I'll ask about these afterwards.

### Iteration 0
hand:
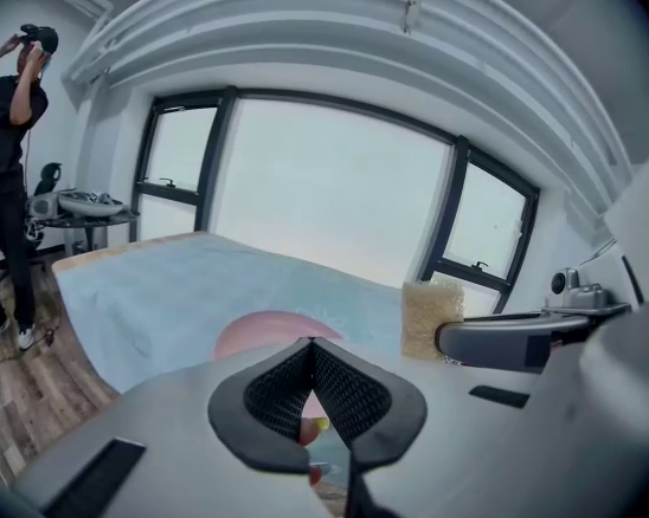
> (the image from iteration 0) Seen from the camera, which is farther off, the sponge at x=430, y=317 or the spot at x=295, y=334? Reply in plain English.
The spot at x=295, y=334, it's more distant.
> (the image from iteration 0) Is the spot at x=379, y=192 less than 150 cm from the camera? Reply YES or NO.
YES

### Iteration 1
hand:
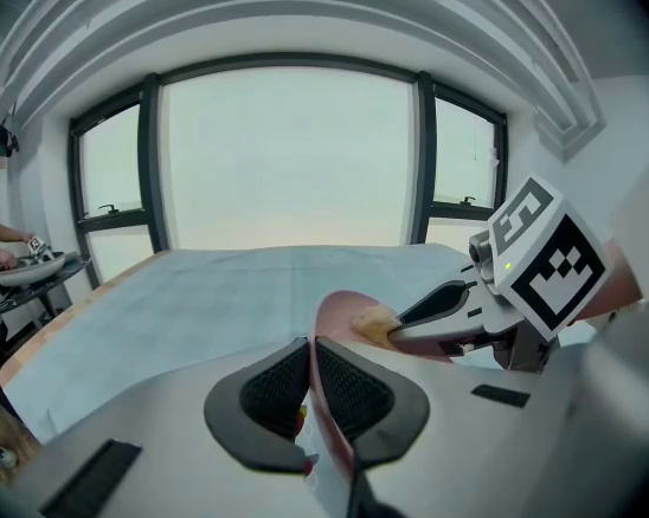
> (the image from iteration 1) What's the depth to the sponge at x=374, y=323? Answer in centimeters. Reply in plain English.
Roughly 17.6 cm.
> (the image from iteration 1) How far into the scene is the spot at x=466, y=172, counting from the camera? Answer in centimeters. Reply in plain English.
106.3 cm or so.
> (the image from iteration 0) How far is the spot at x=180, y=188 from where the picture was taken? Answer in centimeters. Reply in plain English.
The camera is 114.7 cm from the spot at x=180, y=188.
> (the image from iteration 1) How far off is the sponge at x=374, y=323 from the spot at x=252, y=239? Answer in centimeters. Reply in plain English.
About 99.1 cm apart.
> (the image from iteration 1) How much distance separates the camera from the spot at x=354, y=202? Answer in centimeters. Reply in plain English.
Close to 103.6 cm.
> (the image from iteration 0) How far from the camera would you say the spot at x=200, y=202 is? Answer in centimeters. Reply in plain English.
Estimated at 109.8 cm.
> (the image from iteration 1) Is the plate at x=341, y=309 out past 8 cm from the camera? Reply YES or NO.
YES
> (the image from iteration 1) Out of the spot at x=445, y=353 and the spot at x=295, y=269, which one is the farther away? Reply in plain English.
Farther: the spot at x=295, y=269
